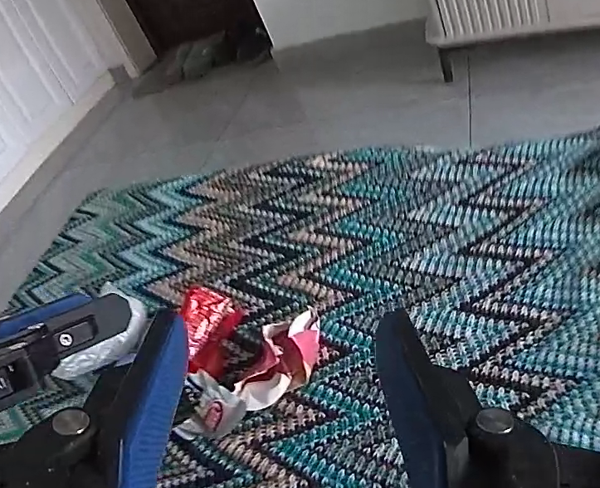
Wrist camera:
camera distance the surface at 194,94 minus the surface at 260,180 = 1.5 m
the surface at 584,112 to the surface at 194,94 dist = 1.5 m
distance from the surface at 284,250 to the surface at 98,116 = 2.2 m
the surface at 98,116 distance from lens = 2.3 m
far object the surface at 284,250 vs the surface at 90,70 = The surface at 90,70
